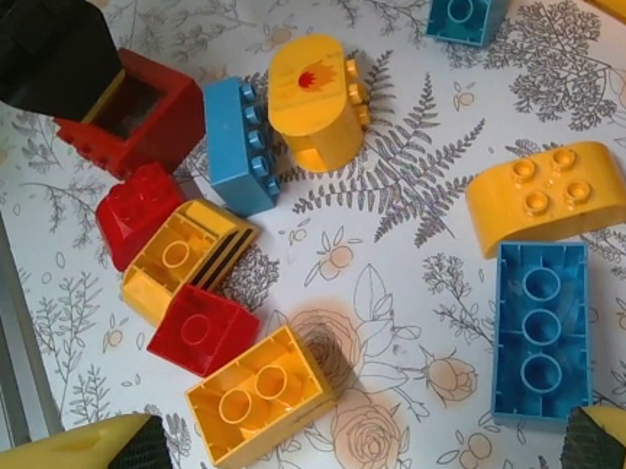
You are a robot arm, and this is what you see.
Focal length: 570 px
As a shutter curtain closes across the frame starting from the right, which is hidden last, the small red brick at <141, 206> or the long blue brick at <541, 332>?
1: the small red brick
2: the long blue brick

1

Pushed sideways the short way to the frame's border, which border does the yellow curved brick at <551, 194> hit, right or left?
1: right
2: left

1

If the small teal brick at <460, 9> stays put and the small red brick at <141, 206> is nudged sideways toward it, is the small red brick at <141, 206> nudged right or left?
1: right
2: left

1

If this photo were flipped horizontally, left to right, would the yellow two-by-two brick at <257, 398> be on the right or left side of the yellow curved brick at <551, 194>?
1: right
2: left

1

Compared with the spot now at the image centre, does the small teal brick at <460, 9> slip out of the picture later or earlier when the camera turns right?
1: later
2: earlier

1

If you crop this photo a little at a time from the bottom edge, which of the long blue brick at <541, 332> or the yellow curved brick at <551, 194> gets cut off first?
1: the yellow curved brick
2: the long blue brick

2

